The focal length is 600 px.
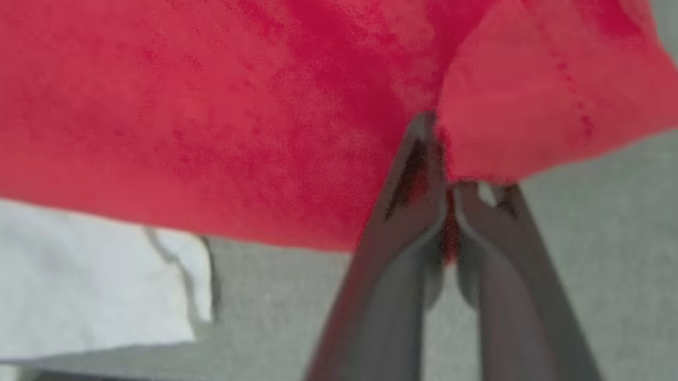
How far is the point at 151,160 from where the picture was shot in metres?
0.143

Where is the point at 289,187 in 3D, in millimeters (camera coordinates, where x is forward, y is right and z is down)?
(134, -10, -1)

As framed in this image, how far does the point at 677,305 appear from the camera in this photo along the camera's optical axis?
122mm

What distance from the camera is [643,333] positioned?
0.126 metres

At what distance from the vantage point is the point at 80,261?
162 millimetres

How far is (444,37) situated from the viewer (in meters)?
0.111

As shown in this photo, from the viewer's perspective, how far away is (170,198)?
0.478 feet

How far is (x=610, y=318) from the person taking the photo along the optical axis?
5.02 inches

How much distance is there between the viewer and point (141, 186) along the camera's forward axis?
0.146m

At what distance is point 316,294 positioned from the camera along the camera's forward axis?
0.147m
